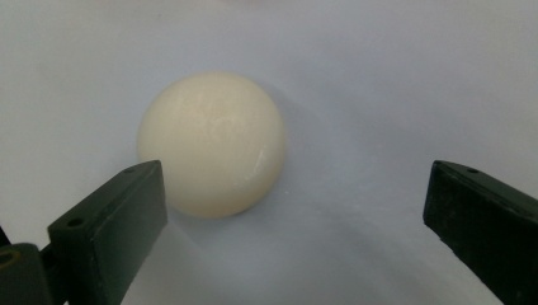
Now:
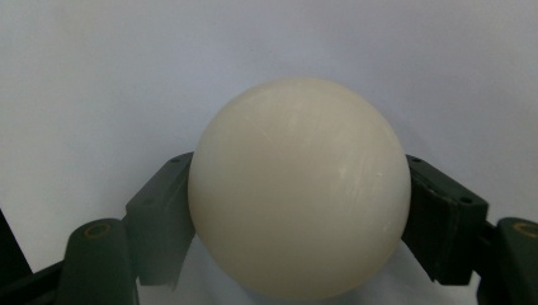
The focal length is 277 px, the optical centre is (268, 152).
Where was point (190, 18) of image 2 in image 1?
[141, 59]
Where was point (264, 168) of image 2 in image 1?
[189, 129]
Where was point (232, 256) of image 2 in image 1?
[175, 197]
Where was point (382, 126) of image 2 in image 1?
[270, 98]
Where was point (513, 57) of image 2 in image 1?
[363, 55]
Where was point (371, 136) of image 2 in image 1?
[260, 103]
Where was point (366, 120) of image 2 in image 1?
[257, 94]
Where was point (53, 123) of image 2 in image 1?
[36, 145]
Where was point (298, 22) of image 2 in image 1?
[218, 52]
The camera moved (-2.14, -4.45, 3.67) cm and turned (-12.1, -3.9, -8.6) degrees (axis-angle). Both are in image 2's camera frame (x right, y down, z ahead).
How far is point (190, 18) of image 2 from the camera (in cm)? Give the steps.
Match in image 1: (141, 59)
Lens distortion: small
Without the rotation = (141, 59) rotated by (12.1, 3.9, 8.6) degrees = (172, -27)
Disparity in y = -27 - 18 = -45 px
Pixels from centre = -27 - 152 = -179 px
Depth = (focal length · move down - pixels from centre · move ahead) / disparity = (277 · (-4.45) - (-179) · 3.67) / (-45) = (-1232.65 - (-656.93)) / (-45) = -575.72 / (-45) = 12.8 cm
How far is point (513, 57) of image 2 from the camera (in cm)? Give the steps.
Match in image 1: (363, 55)
Lens distortion: small
Without the rotation = (363, 55) rotated by (12.1, 3.9, 8.6) degrees = (416, -1)
Disparity in x = 416 - 513 = -97 px
Pixels from centre = 416 - 268 = 148 px
Depth = (focal length · move right - pixels from centre · move ahead) / disparity = (277 · (-2.14) - 148 · 3.67) / (-97) = (-592.78 - 543.16) / (-97) = -1135.94 / (-97) = 11.7 cm
